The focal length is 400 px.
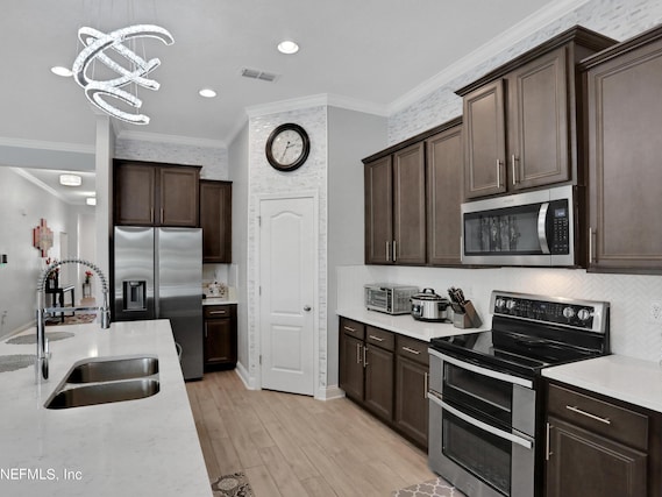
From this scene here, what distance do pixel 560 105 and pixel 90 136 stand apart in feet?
17.3

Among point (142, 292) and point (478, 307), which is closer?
point (478, 307)

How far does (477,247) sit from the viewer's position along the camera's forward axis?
263 centimetres

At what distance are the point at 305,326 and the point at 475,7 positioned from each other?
3012 millimetres

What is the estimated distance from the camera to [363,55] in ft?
10.3

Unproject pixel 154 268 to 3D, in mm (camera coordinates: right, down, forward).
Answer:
(-1994, 224, 4473)

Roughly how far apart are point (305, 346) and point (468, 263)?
6.56 ft

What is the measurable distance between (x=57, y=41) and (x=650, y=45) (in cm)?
361

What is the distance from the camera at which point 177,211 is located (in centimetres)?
477

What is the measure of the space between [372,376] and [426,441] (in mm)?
771

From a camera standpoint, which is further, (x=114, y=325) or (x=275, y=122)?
(x=275, y=122)

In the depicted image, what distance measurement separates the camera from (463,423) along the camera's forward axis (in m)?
2.37

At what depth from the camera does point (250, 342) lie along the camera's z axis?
430 centimetres

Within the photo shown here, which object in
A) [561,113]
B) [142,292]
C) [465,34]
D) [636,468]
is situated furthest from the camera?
[142,292]

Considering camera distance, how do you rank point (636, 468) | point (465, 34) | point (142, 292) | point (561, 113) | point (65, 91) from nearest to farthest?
point (636, 468)
point (561, 113)
point (465, 34)
point (65, 91)
point (142, 292)

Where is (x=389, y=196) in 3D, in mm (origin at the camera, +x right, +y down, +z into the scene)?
(545, -491, 3760)

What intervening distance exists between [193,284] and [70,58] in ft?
8.06

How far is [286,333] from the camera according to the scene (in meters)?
4.15

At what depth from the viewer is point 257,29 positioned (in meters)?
2.77

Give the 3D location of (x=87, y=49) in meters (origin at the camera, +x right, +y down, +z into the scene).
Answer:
(-1.10, -0.90, 1.79)

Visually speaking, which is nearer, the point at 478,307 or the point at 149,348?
the point at 149,348

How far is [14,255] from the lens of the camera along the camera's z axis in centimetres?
701

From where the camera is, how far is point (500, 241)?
2.47m
